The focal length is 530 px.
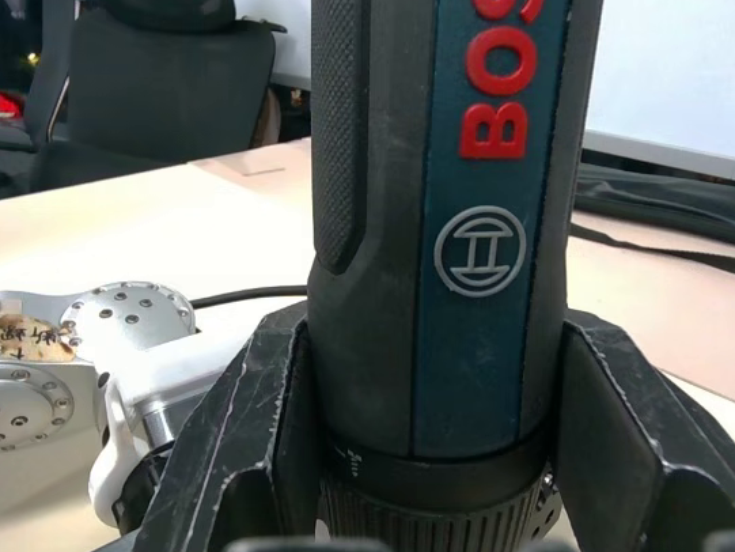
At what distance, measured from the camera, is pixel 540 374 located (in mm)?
72

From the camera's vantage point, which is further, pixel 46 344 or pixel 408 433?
pixel 46 344

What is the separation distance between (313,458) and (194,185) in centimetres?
60.4

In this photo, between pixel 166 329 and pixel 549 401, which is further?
pixel 166 329

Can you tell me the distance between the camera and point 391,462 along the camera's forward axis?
73mm

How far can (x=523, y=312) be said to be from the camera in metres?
0.067

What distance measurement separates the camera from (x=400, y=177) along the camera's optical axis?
60mm

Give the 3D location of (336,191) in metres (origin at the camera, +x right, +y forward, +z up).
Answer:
(-0.004, 0.065, 0.010)

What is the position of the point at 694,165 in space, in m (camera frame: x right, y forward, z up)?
(0.460, 0.733, 0.156)

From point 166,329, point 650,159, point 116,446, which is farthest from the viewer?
point 650,159

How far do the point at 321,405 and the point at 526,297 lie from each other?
0.105ft

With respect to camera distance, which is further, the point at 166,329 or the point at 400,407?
the point at 166,329

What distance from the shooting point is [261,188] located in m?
0.628

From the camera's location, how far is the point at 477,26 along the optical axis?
56 millimetres

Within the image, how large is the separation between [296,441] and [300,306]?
0.080 feet

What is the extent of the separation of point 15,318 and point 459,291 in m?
0.217

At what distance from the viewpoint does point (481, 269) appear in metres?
0.063

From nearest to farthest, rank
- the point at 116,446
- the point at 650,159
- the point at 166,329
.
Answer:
the point at 116,446 < the point at 166,329 < the point at 650,159

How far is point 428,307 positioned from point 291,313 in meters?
0.026

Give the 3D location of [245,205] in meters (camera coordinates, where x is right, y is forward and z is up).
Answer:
(-0.129, 0.571, 0.074)

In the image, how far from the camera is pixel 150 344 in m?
0.219

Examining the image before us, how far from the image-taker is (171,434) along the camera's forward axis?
5.35 inches
